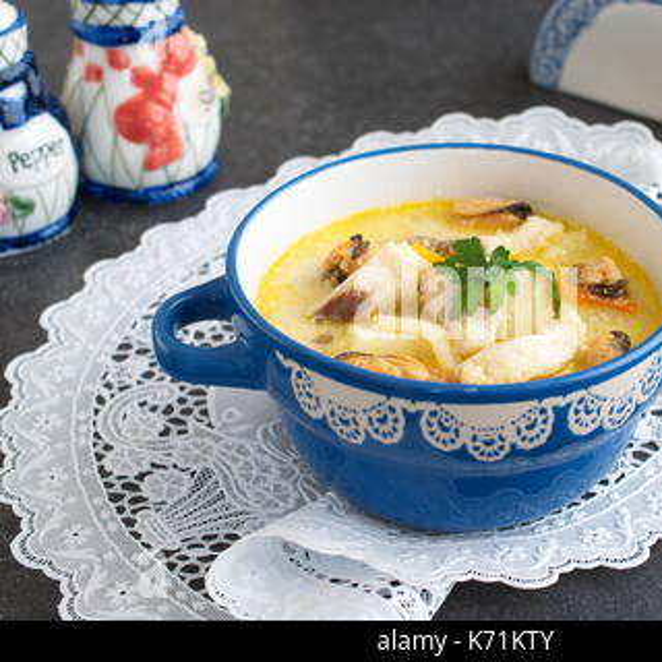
(1) Measure the parsley leaf at 487,276 for me, longest side. Use centimeters.
Solution: 3.8 cm.
(2) Let me know the length of the fish fillet piece at 526,354. Use centimeters.
Solution: 3.9 cm.
(3) How far back from the lens is the blue ceramic pot at 452,420 (centimeters)?
Solution: 50.8 cm.
(4) What's the camera's distance to the parsley leaf at 487,276 (centimeters)?
Solution: 55.9 cm.
